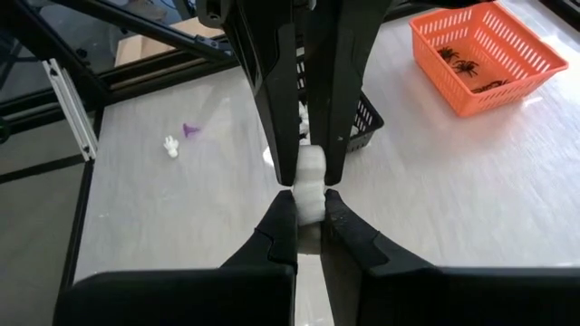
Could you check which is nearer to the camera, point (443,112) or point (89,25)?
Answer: point (443,112)
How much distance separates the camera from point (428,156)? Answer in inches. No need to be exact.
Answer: about 14 in
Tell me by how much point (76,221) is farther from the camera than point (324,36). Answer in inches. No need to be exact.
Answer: about 11 in
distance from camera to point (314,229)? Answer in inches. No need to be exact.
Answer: about 4 in
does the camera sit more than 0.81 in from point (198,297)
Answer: yes
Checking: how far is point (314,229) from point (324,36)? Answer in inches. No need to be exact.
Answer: about 3 in
